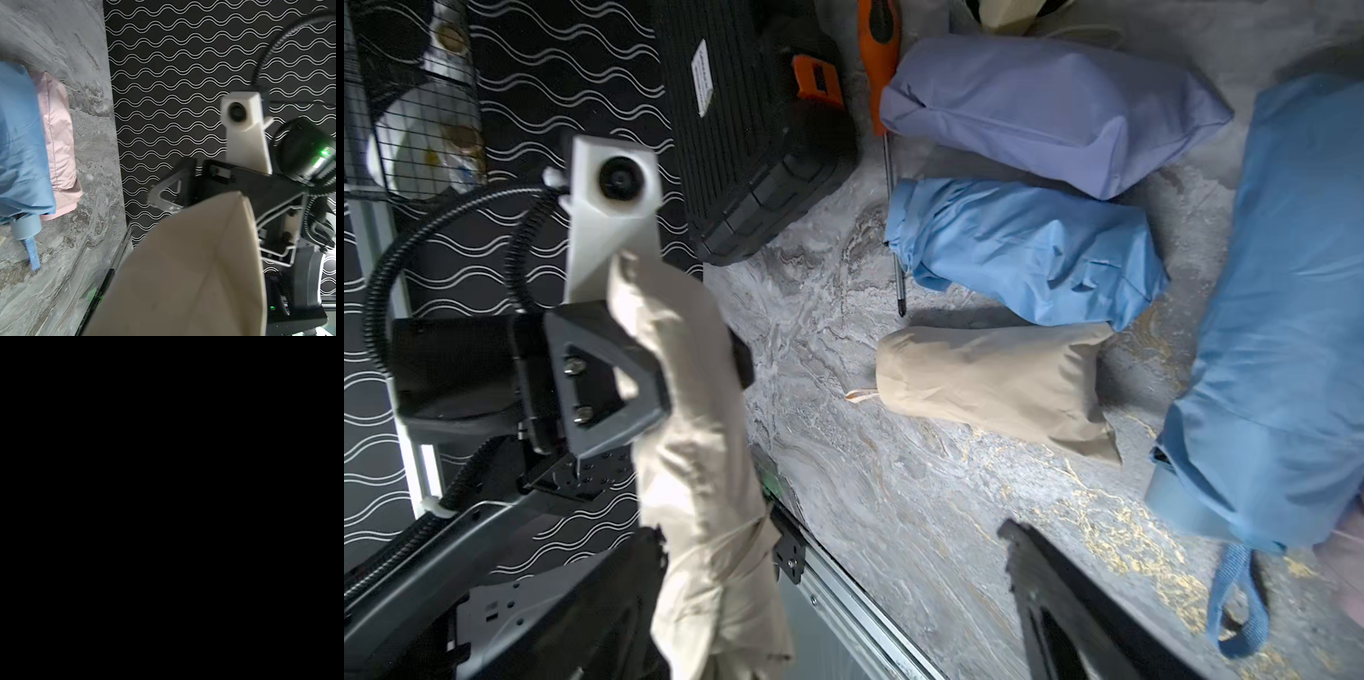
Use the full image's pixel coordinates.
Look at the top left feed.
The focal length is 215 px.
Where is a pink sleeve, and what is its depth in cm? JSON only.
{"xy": [58, 133], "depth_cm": 29.0}
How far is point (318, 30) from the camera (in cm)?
62.5
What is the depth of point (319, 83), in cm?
64.5
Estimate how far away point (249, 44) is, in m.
0.644
